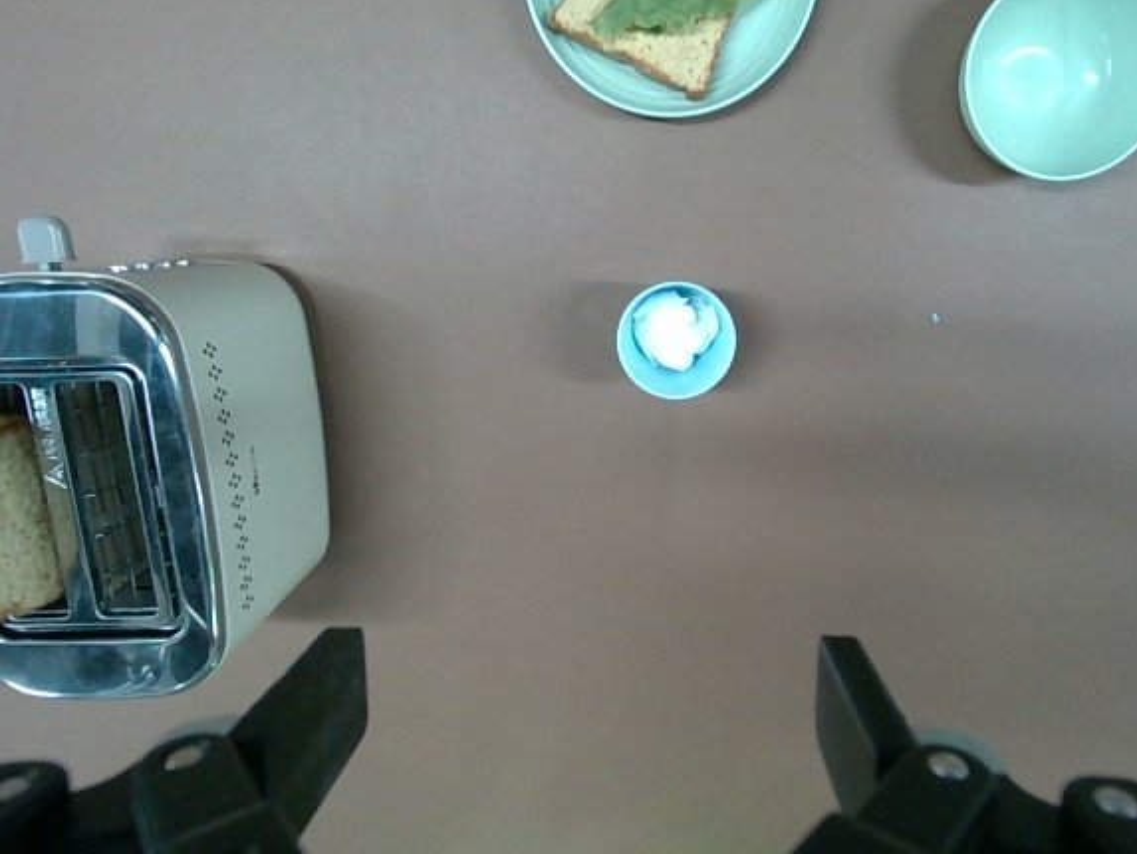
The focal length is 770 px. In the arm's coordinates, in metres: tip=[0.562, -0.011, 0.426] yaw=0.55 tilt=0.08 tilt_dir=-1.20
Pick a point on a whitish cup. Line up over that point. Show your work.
Whitish cup: pixel (677, 340)
Where the gripper would land: (636, 374)
Gap right in the picture ≈ 0.031 m
Gap up in the picture ≈ 0.029 m
Picture right, in the arm's axes = (cos(yaw), sin(yaw)) = (cos(0.55), sin(0.55)) = (0.853, 0.523)
Picture up, in the arm's axes = (-sin(yaw), cos(yaw)) = (-0.523, 0.853)
Move = gap right * picture right + gap up * picture up = 0.031 * (0.853, 0.523) + 0.029 * (-0.523, 0.853) = (0.011, 0.041) m
Target = tip + move = (0.562, -0.011) + (0.011, 0.041) = (0.573, 0.030) m
Length of the move = sqrt(0.011^2 + 0.041^2) = 0.042 m
Lined up already (within 0.02 m)? 0.042 >= 0.02, so no
